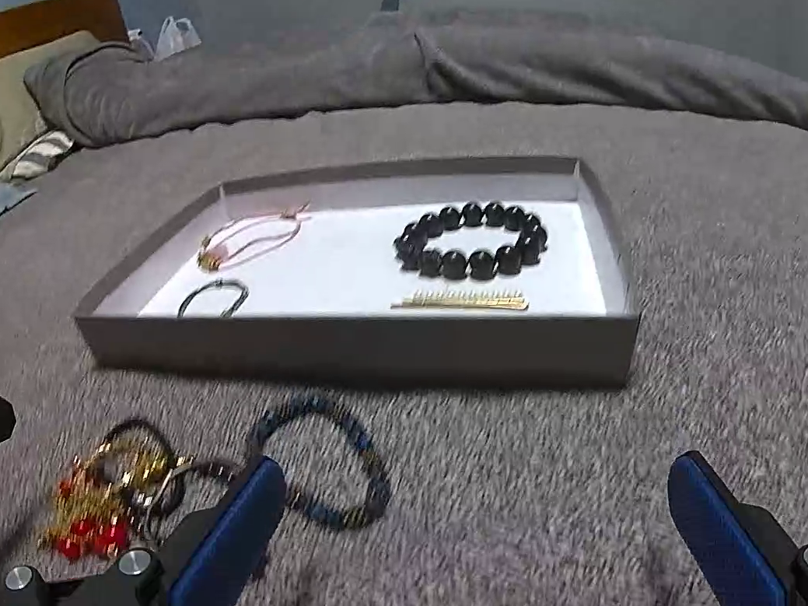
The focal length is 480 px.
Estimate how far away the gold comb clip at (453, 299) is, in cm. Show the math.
Actual size ≈ 6.3 cm
Opposite edges: (404, 299), (527, 301)
Apparent size = √((527 − 404)² + (301 − 299)²) = 123 px
Depth = focal length × actual size / apparent size = 480 × 6.3 / 123 = 24.6 cm
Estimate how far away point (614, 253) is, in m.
0.23
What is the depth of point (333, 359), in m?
0.19
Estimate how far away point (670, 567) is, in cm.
12.2
